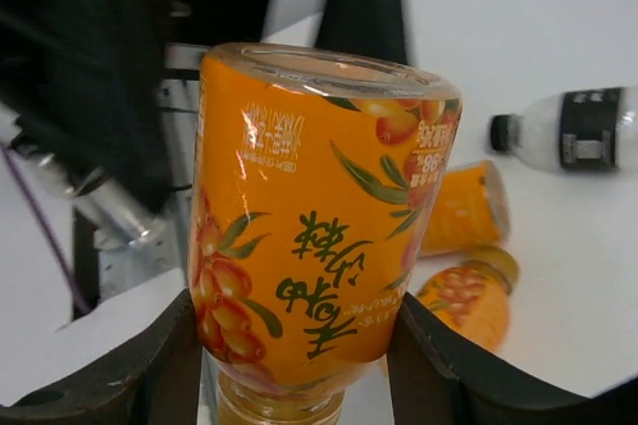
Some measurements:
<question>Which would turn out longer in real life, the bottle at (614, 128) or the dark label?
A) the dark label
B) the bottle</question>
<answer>B</answer>
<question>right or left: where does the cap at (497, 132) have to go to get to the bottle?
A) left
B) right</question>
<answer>B</answer>
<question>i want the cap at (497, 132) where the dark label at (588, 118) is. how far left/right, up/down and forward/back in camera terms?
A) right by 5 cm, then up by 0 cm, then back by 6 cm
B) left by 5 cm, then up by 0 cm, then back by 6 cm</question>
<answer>A</answer>
